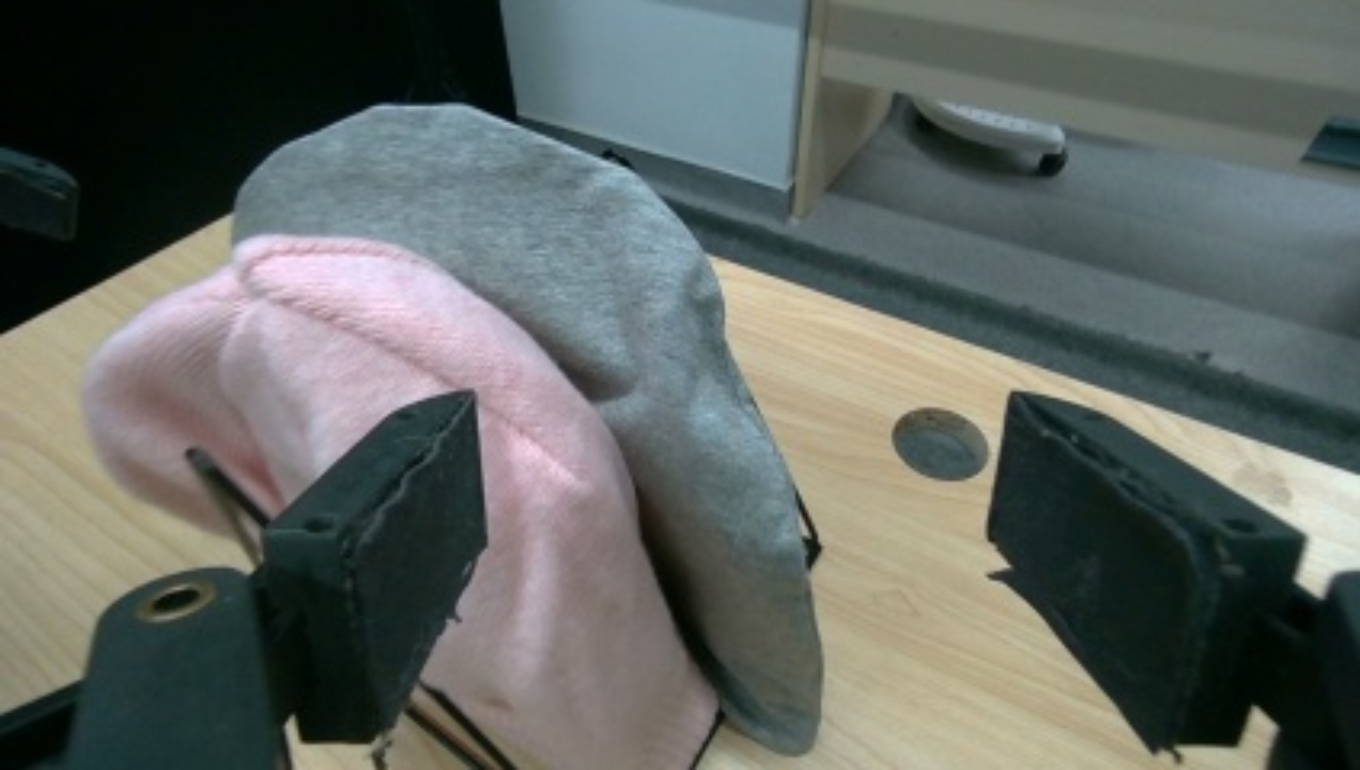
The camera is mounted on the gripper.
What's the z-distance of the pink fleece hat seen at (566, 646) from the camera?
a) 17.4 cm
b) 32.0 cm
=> a)
